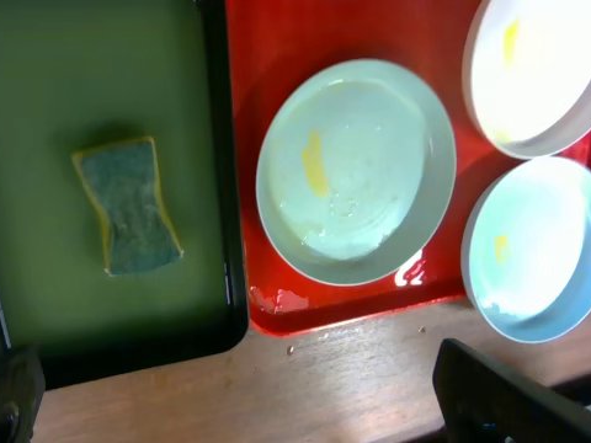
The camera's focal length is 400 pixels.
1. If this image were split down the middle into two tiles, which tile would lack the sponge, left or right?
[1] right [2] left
[1]
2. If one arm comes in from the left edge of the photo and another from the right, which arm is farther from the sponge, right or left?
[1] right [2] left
[1]
